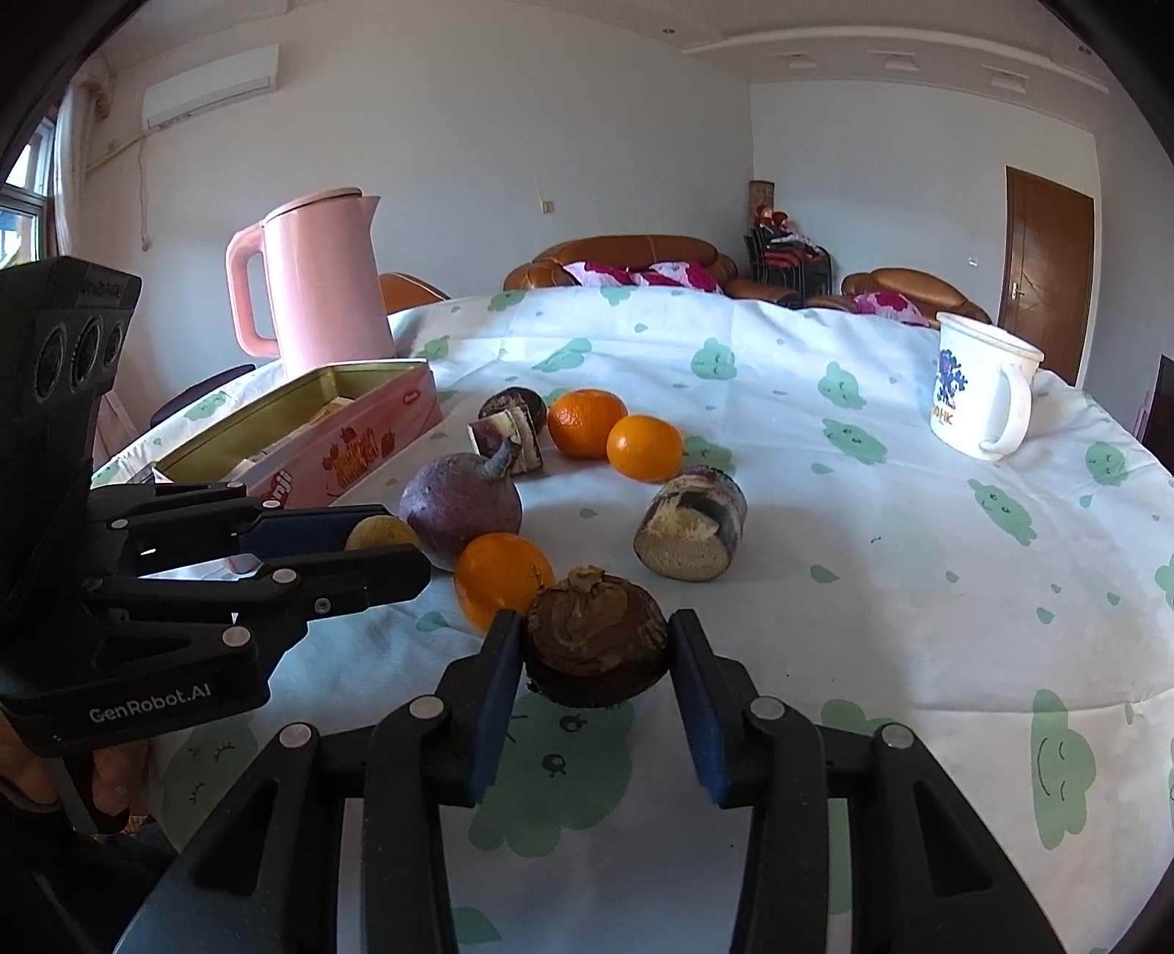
To line the dark brown fruit at <596, 634> up horizontally with the mug in the image, which way should it not slide, left or right? left
Would the purple-pink fruit at <458, 498> need a longer hook than the dark brown fruit at <596, 634> to pull it in to the camera? yes
Going left to right through the image, is the dark brown fruit at <596, 634> the first of the dark brown fruit at <596, 634> and the mug you would count? yes
